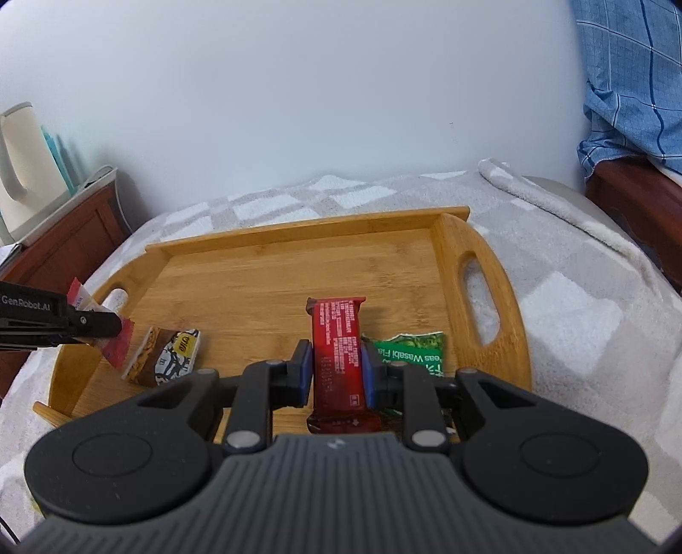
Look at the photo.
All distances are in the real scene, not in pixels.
Kindly provide the distance between the point at (161, 238) and the point at (241, 170). ~20.9 cm
Tell me the distance from the viewpoint to the point at (423, 40). ~38.7 cm
So how far is the point at (385, 158) from the point at (418, 98)? ~12.2 cm
